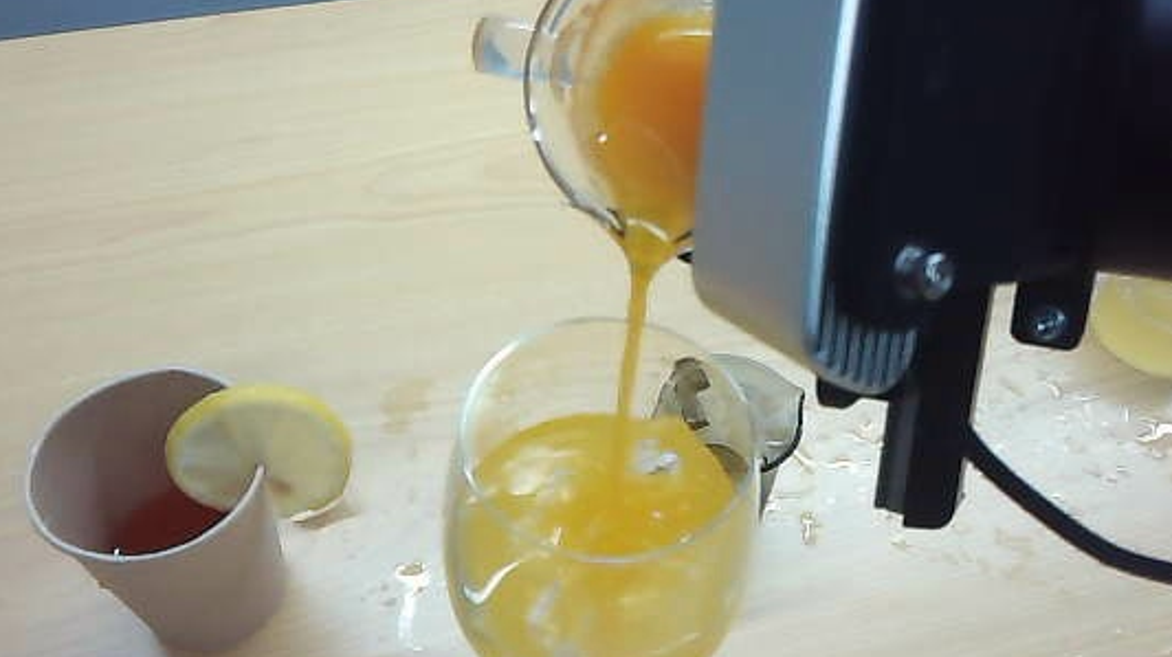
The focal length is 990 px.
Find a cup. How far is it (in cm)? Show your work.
Pixel: (209, 587)
Edge pixels: (103, 388), (207, 649)
Span in pixels = sqrt((207 - 103)**2 + (649 - 388)**2) = 281 px
Actual span ~ 10.5 cm
Distance from the camera = focal length * actual span / span in pixels = 990 * 10.5 / 281 = 37.0 cm
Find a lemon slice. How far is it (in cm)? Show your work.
Pixel: (245, 427)
Edge pixels: (168, 438), (349, 457)
Span in pixels = sqrt((349 - 168)**2 + (457 - 438)**2) = 182 px
Actual span ~ 5.7 cm
Distance from the camera = focal length * actual span / span in pixels = 990 * 5.7 / 182 = 31.0 cm
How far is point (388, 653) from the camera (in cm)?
38.5
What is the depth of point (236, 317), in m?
0.49
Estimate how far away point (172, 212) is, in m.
0.53
